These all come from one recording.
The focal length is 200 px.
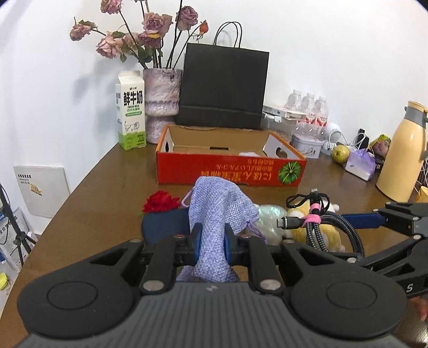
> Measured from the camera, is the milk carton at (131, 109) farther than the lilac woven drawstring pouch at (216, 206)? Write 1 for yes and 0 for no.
1
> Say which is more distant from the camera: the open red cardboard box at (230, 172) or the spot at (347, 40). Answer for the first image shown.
spot at (347, 40)
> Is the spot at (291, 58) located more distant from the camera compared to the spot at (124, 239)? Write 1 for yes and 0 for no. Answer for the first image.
1
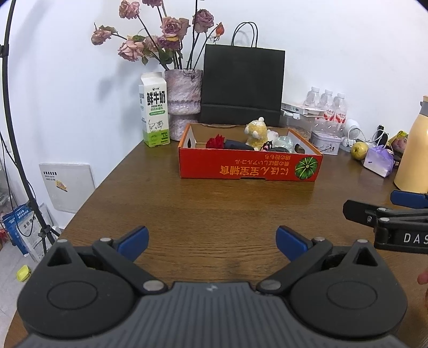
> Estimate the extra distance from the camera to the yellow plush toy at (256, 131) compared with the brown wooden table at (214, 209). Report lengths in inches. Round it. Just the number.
6
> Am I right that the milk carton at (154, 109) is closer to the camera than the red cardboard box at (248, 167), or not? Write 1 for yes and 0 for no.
0
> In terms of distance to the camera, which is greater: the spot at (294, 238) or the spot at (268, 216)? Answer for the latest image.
spot at (268, 216)
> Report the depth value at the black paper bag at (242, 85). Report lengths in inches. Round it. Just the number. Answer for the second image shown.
22
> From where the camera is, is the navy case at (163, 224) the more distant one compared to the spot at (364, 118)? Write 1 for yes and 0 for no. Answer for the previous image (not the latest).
0
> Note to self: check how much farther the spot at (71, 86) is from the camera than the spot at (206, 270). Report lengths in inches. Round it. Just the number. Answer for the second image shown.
17
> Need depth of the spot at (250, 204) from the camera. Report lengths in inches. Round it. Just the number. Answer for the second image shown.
14
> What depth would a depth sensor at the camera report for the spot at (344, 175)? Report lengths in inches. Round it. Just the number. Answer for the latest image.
19
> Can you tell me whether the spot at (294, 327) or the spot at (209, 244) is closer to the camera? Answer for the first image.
spot at (294, 327)
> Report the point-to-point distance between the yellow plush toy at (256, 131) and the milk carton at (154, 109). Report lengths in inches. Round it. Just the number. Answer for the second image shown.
12
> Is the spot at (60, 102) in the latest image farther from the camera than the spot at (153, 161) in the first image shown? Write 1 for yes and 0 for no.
1
